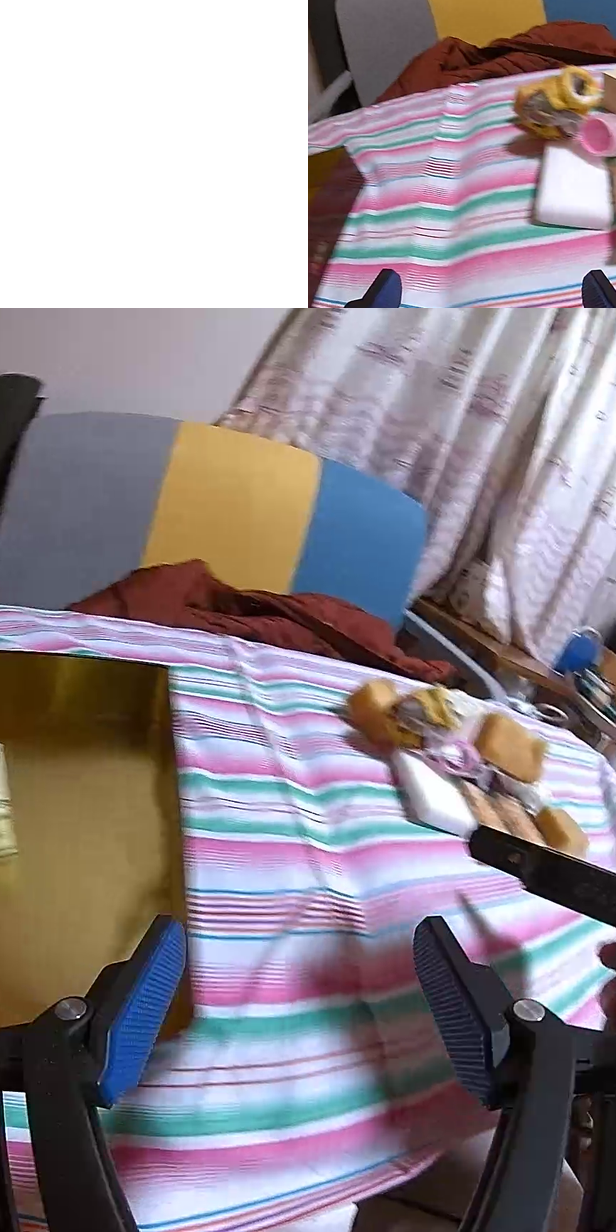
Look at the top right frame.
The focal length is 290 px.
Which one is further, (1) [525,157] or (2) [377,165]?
(2) [377,165]

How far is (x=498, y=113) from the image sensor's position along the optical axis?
0.38m

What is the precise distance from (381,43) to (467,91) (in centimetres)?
66.3

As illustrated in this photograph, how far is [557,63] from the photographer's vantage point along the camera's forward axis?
0.55 meters

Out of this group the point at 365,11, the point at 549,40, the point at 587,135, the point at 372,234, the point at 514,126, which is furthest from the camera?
the point at 365,11

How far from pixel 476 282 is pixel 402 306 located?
0.06 metres

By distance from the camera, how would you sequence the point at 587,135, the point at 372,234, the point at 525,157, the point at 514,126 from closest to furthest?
the point at 587,135 < the point at 372,234 < the point at 525,157 < the point at 514,126

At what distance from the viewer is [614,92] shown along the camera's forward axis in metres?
0.30

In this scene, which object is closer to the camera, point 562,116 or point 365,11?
point 562,116

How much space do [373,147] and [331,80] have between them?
3.050 ft

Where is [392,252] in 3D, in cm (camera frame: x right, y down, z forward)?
(-6.1, 8.4, 23.1)

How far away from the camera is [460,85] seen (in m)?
0.50

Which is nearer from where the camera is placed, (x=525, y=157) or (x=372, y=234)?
(x=372, y=234)

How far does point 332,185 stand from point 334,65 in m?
1.02

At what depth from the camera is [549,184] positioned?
0.22 m

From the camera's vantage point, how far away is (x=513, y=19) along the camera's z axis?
89.4cm

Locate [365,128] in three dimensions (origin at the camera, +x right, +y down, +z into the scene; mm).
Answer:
(-165, -46, 468)

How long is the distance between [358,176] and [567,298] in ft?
0.86

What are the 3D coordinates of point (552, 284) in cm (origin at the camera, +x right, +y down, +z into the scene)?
(6.0, 8.6, 17.0)

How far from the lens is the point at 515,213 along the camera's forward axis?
230 mm

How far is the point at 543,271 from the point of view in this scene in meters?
0.18

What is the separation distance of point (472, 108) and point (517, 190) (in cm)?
19.8

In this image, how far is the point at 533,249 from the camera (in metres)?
0.20
